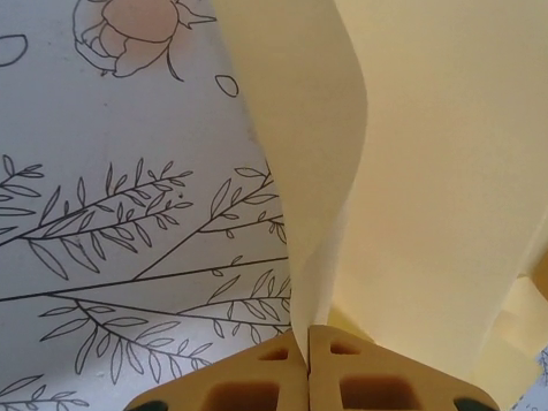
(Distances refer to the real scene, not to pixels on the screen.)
range the spot at (397, 238) to the spot at (55, 56) ... 9 cm
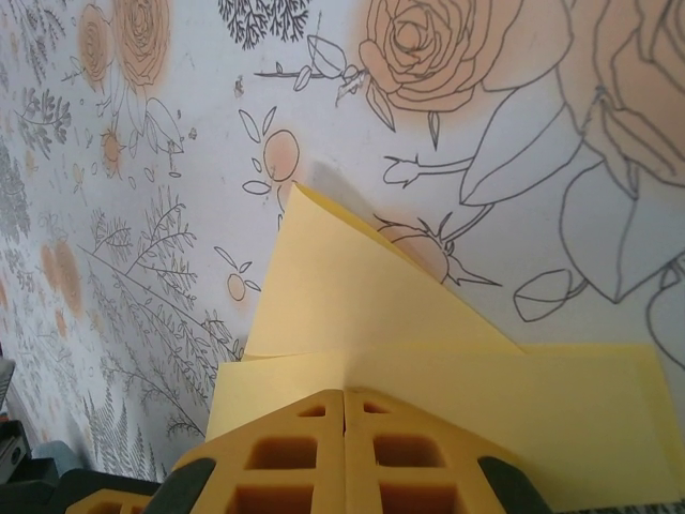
range the spot at (55, 136) to the spot at (255, 137) ... 17 cm
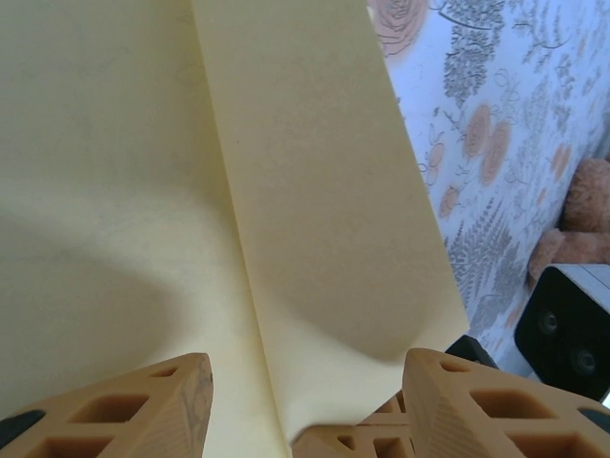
range the spot at (502, 122) to the spot at (536, 186) ... 15 cm
